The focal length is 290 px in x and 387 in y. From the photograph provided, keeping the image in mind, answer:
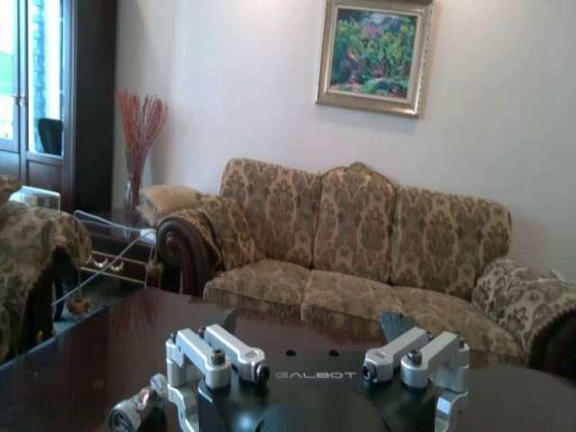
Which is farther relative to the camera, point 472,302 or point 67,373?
point 472,302

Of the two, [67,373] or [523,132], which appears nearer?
[67,373]

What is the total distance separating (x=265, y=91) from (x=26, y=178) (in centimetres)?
199.2

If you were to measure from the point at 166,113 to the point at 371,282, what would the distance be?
203.6 cm

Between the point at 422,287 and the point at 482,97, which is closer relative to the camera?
the point at 422,287

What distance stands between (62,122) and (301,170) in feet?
6.257

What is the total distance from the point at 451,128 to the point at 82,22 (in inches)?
115.38

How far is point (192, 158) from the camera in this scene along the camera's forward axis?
258.5 centimetres

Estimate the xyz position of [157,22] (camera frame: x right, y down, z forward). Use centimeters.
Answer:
(-118.4, -130.2, 255.3)

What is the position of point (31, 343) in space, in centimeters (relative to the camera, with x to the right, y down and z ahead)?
(-106.1, 37.8, 117.9)

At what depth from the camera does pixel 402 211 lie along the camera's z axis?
2.077 meters

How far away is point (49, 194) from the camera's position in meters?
2.059

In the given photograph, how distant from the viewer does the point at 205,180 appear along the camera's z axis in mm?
2579

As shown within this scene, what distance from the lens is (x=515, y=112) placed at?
7.243ft

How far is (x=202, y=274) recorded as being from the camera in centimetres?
165.9

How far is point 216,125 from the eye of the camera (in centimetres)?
253.8

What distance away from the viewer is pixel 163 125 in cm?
260.4

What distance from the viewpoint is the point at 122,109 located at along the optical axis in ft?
7.789

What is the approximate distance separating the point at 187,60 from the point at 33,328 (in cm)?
193.8

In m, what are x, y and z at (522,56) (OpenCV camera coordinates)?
(1.725, -0.917, 2.181)

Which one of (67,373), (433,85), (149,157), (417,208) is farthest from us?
(149,157)

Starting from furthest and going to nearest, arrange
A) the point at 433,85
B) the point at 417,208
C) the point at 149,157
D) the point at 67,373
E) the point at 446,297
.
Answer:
the point at 149,157 → the point at 433,85 → the point at 417,208 → the point at 446,297 → the point at 67,373

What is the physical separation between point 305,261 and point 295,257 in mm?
74
